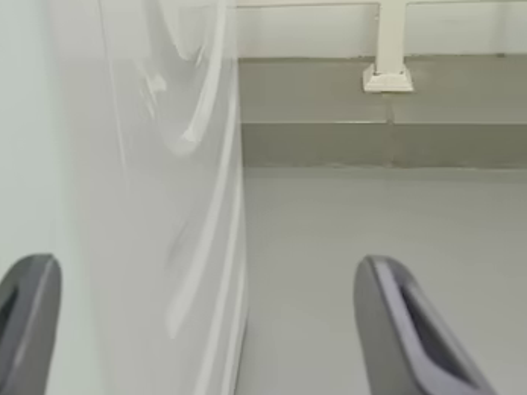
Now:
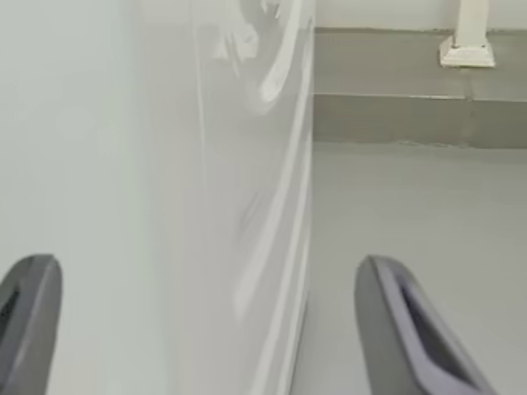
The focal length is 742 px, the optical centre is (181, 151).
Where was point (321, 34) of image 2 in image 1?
[247, 66]
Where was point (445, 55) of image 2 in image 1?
[368, 81]
